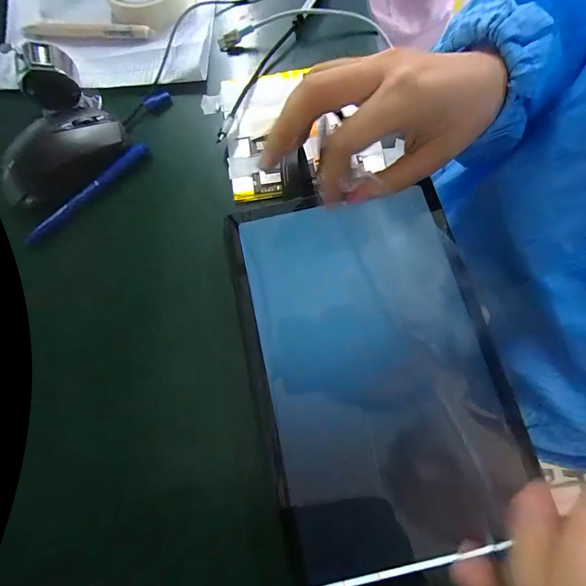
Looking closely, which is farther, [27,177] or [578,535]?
[27,177]

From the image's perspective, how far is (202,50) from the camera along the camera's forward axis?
303 millimetres

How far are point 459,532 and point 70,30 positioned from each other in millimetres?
551

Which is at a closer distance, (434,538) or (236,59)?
(434,538)

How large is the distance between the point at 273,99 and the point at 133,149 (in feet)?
0.433

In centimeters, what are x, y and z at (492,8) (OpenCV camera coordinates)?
(11.1, -15.8, 17.9)

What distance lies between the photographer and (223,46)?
0.315 metres

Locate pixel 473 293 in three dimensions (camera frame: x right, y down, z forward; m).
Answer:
(0.154, 0.001, 0.277)

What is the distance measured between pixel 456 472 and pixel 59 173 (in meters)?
0.405

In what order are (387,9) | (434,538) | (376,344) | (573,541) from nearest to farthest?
(573,541) < (434,538) < (376,344) < (387,9)

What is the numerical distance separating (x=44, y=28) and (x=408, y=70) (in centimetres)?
38.7

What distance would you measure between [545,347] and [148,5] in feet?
1.480

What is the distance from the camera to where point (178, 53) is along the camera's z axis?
0.304 meters

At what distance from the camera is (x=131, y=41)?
0.318 meters

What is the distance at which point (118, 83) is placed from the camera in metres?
0.304

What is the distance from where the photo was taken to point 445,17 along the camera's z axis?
2.398 ft

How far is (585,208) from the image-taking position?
187 mm

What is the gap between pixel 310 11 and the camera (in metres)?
0.301

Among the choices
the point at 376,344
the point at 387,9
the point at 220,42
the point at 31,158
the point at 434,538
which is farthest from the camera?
the point at 387,9

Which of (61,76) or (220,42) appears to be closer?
(61,76)

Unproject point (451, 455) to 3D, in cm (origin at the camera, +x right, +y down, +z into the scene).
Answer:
(13.0, 13.3, 26.5)

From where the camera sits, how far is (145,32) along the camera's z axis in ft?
1.043

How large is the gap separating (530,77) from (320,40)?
217 millimetres
